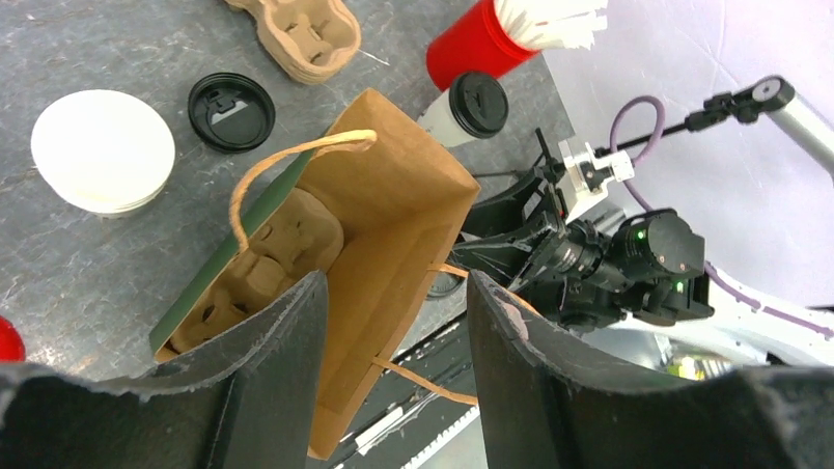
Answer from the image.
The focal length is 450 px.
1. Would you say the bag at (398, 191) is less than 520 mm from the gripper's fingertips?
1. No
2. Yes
2.
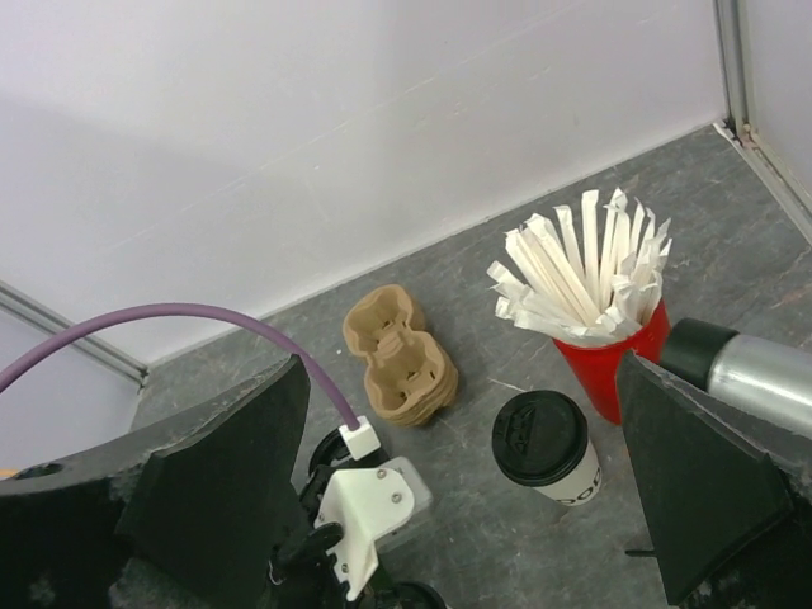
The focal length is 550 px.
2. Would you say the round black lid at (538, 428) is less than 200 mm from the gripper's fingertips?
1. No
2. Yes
1.
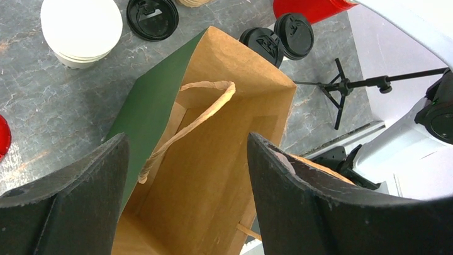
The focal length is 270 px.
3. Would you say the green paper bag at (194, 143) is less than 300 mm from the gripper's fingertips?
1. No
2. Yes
2.
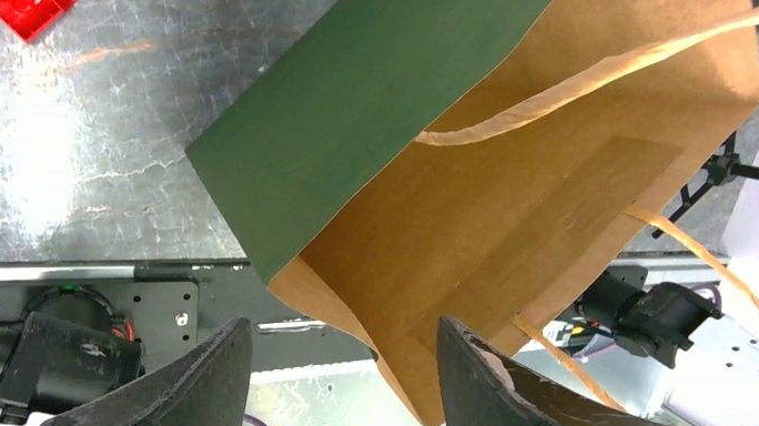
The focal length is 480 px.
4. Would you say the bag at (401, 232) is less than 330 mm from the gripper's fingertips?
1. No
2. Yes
2.
